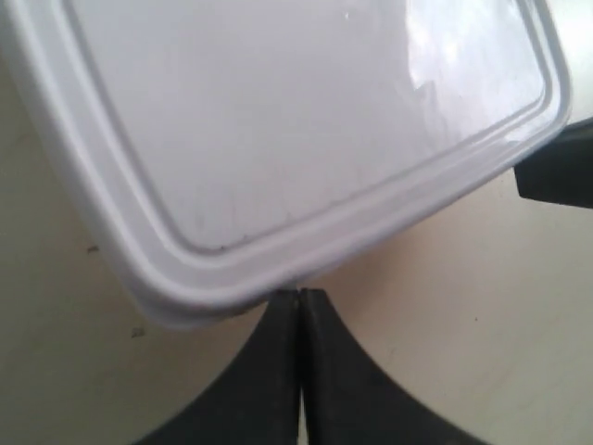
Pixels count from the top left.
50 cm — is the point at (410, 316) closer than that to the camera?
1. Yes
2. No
1
